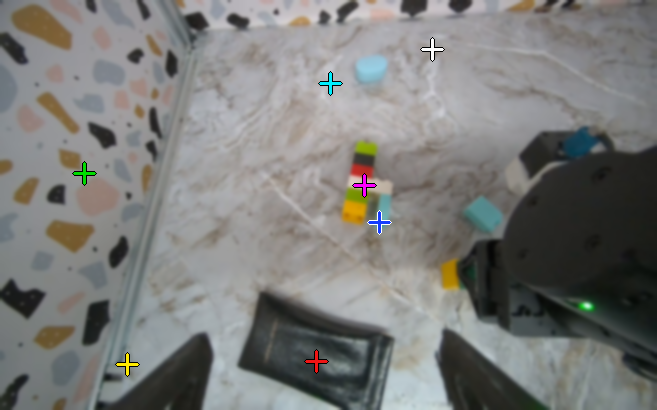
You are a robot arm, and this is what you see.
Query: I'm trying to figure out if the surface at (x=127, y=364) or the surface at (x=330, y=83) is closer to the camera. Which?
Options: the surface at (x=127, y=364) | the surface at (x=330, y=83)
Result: the surface at (x=127, y=364)
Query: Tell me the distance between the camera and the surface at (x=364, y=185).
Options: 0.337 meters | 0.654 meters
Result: 0.337 meters
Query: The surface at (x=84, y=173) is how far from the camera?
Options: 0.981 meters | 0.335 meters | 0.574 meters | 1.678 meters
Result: 0.335 meters
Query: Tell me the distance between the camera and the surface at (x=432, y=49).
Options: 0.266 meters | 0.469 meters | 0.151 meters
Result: 0.469 meters
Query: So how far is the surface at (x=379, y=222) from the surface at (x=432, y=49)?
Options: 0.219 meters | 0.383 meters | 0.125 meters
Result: 0.383 meters
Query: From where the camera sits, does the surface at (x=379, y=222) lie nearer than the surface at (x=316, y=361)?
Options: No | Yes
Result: No
